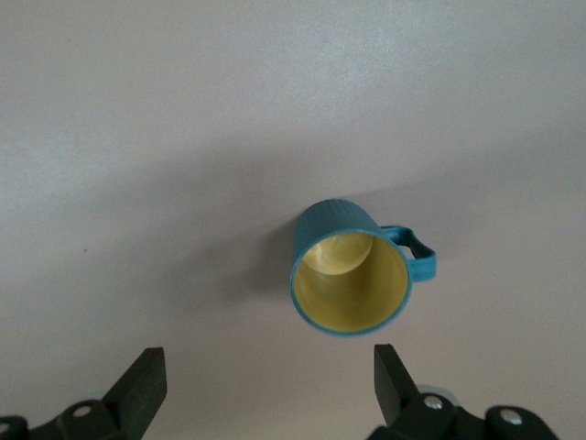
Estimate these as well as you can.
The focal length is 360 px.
<question>What left-right shift would put the TCP in line with the cup?
1: left by 68 mm
2: right by 68 mm</question>
<answer>2</answer>
<question>Along the gripper's pointing direction, how far is the fingertip plane from the cup?
1: 55 mm
2: 99 mm
3: 178 mm
4: 318 mm</question>
<answer>3</answer>
